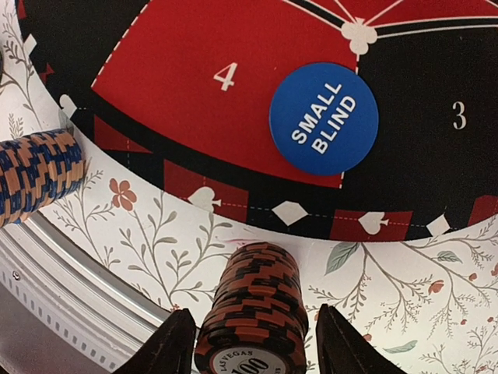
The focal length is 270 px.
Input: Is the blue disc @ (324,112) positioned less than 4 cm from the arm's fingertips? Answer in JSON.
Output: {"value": false}
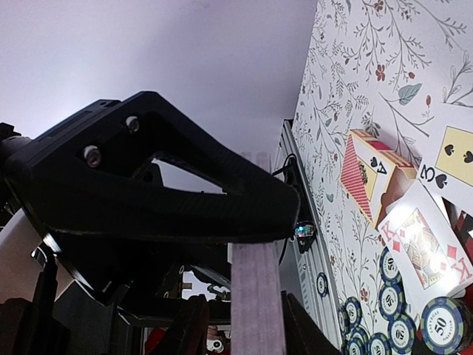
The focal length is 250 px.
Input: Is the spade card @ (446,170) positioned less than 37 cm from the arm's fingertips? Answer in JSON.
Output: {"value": true}
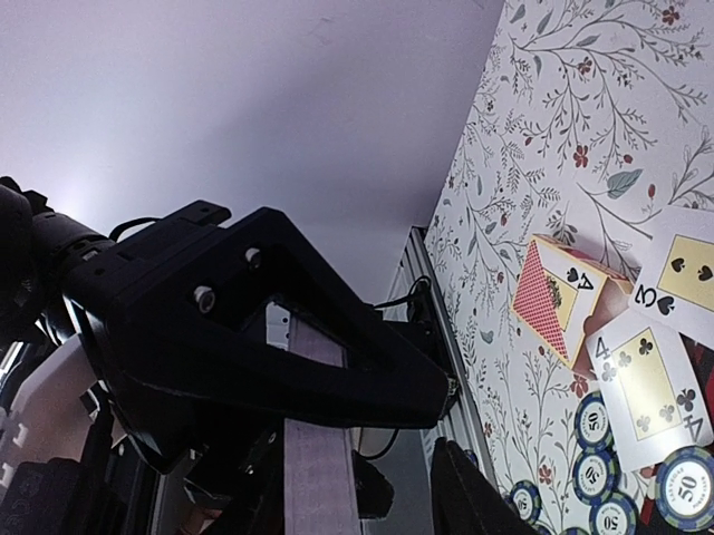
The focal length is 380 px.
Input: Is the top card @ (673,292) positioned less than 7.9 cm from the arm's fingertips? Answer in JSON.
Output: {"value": false}
